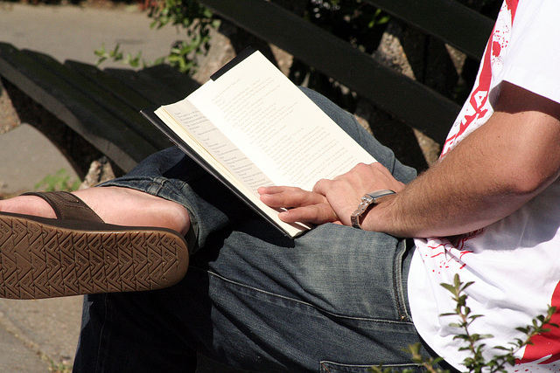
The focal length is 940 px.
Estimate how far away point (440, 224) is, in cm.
92.7
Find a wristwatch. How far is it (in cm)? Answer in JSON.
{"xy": [367, 204], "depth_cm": 100.5}
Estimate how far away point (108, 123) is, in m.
1.44
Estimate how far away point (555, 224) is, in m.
0.88
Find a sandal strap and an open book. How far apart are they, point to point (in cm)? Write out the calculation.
Sandal strap: pixel (67, 206), depth: about 97.2 cm
Open book: pixel (259, 134), depth: about 105.9 cm
Gap across the image: about 21.2 cm
Depth gap = 105.9 - 97.2 = 8.7 cm
Distance = sqrt(gap across the image^2 + depth gap^2) = sqrt(21.2^2 + 8.7^2) = 22.9 cm
